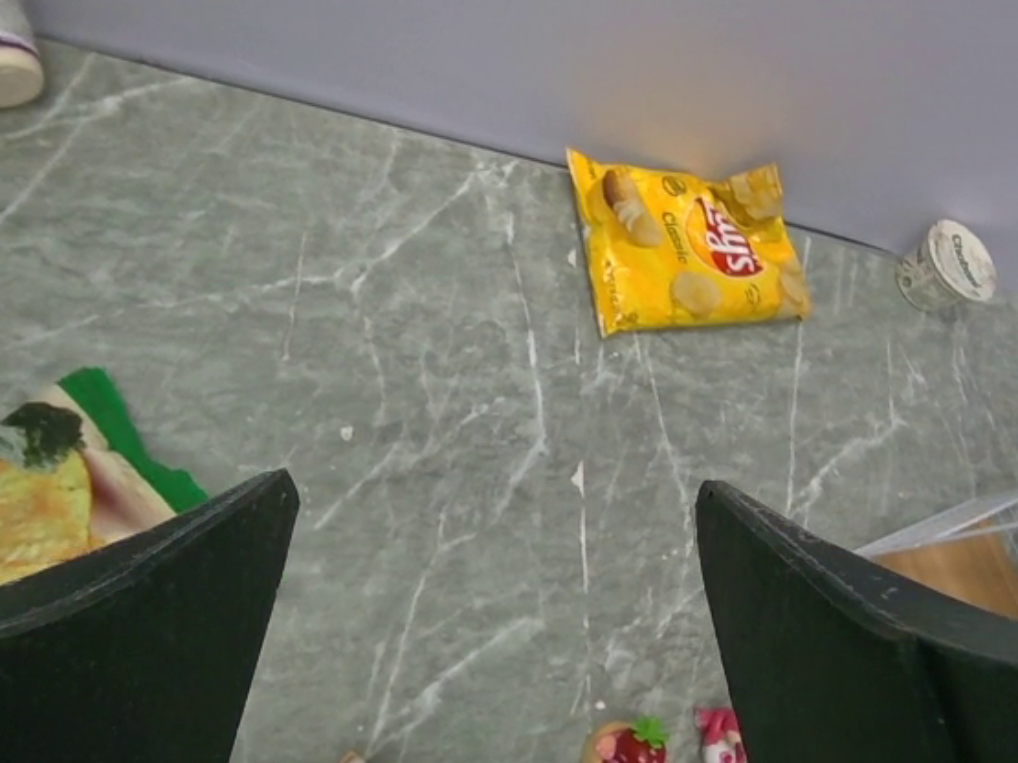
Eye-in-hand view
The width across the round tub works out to 95 millimetres.
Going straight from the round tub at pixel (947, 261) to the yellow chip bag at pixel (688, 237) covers 305 millimetres.
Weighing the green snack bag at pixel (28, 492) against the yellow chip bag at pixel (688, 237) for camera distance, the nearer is the green snack bag.
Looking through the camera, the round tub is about 735 millimetres away.
